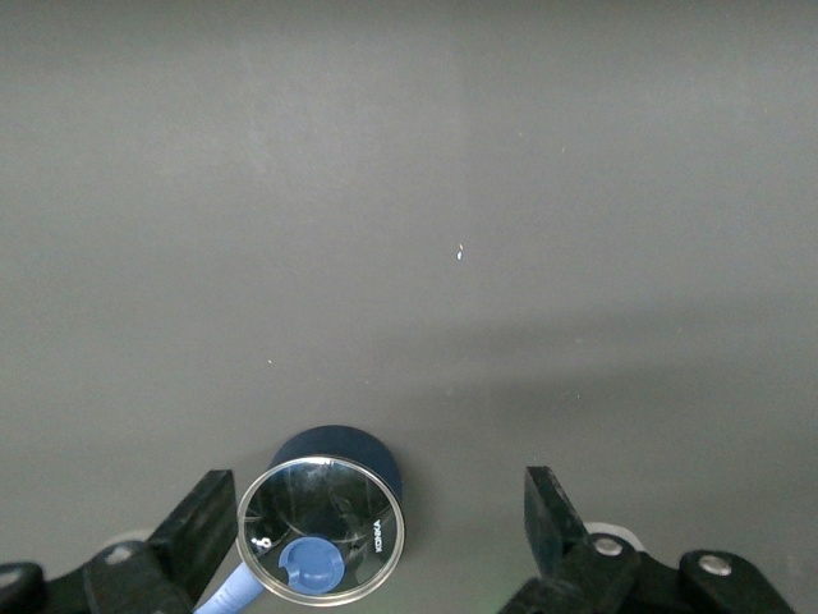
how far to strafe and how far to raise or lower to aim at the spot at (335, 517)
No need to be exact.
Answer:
Left by 71 millimeters; down by 180 millimeters.
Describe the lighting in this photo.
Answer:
The lighting is soft and rather dim, with faint shadows on the grey surface.
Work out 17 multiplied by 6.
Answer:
102
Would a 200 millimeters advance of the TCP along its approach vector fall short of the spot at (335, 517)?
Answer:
Yes.
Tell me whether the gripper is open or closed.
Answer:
The gripper is open, with its two black fingers spread well apart.
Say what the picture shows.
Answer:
A dark blue, round container with a clear, silver-rimmed lid and a light blue handle sits on a plain grey surface near two black gripper fingers.
